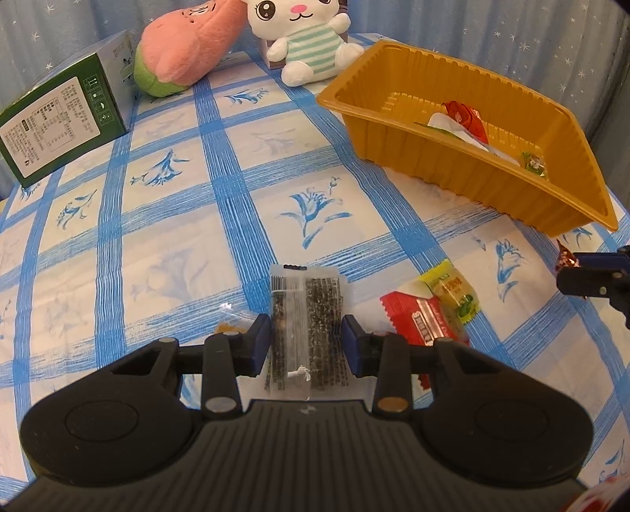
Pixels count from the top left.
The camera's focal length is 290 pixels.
1. Find the depth of pixel x=379, y=273.
19.3 cm.
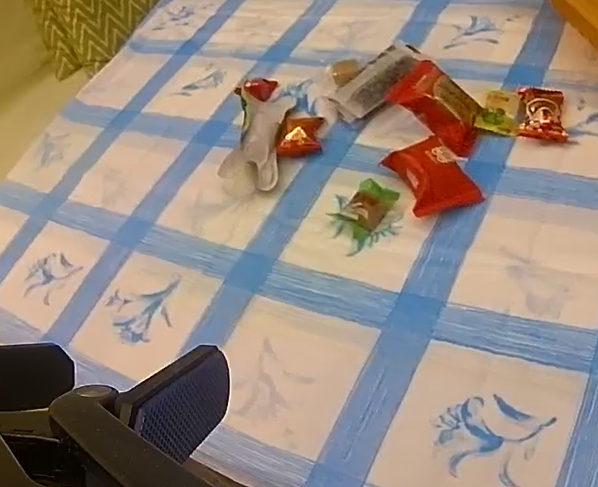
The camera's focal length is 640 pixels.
2. Find the depth of pixel x=69, y=408.
9.0 cm.
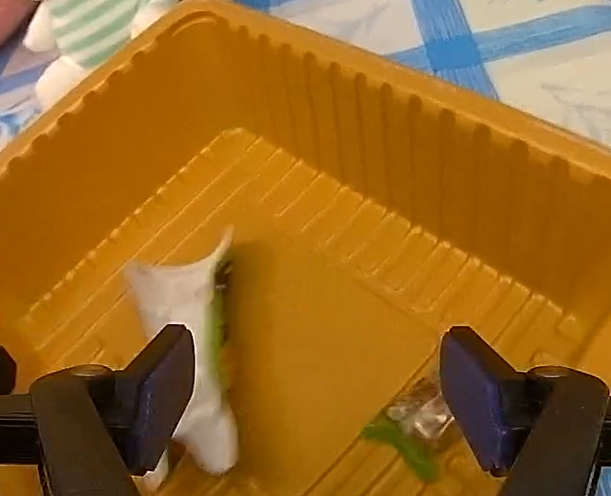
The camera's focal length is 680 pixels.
3. Find the depth of pixel x=288, y=376.
26.7 cm.
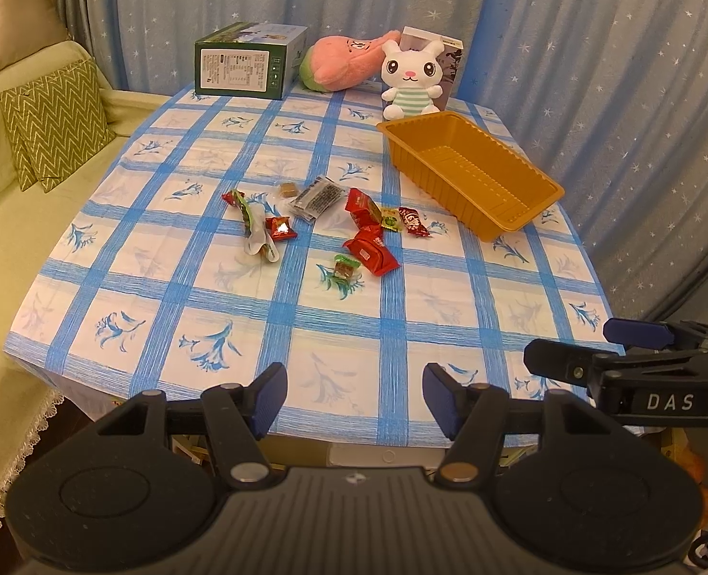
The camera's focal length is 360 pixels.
4. Find the depth of pixel x=269, y=307.
36.6 cm.
